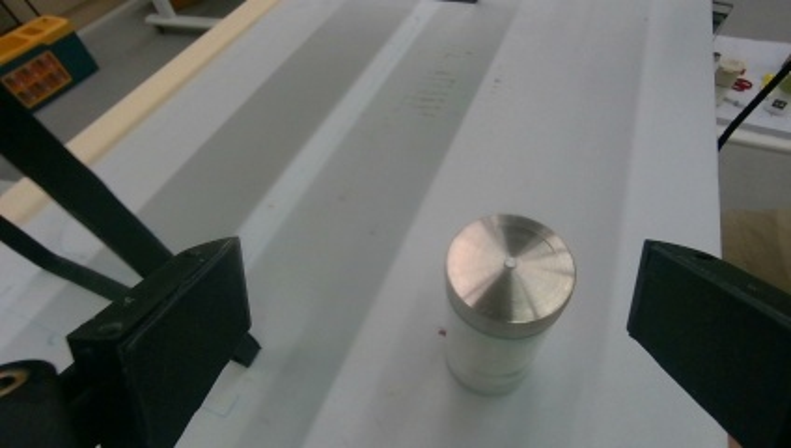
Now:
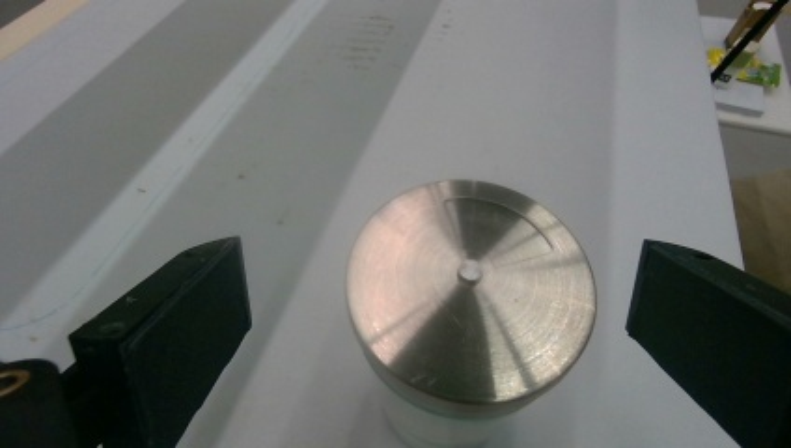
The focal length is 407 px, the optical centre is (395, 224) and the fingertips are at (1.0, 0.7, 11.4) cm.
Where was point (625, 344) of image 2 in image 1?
[627, 343]
